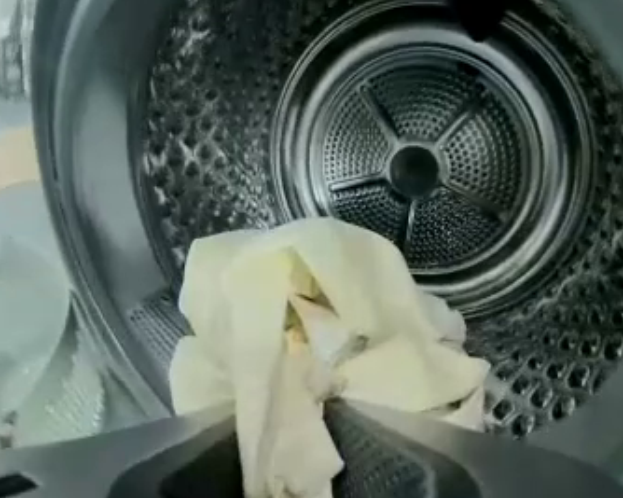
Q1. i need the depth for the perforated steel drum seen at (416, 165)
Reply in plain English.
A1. 50.1 cm from the camera.

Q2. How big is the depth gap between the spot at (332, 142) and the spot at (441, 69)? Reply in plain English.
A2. Looks like 12.9 cm.

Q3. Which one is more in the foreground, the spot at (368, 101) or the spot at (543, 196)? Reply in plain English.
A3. The spot at (543, 196), by the look of it.

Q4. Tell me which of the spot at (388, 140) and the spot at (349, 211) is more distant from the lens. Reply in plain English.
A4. The more distant is the spot at (349, 211).

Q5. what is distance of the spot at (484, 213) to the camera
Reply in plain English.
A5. The camera is 46.6 cm from the spot at (484, 213).

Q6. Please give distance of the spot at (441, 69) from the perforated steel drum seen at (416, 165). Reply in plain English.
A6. My estimate is 17.5 cm.

